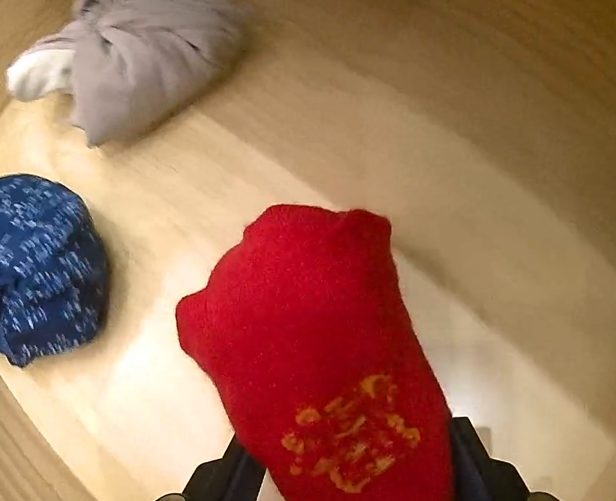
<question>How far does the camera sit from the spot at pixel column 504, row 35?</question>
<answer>around 15.3 centimeters</answer>
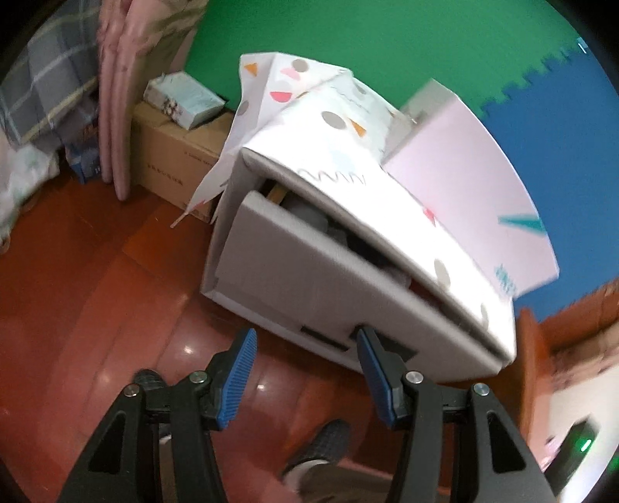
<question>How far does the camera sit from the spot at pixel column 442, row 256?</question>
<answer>around 21.7 centimeters</answer>
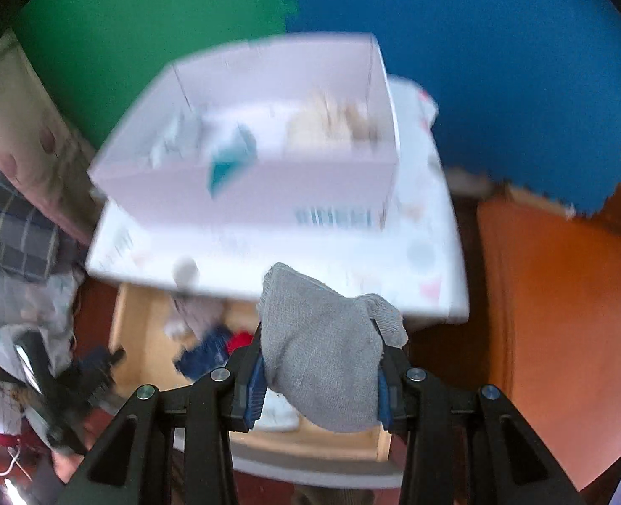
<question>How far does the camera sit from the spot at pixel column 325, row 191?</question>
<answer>around 20.8 centimeters</answer>
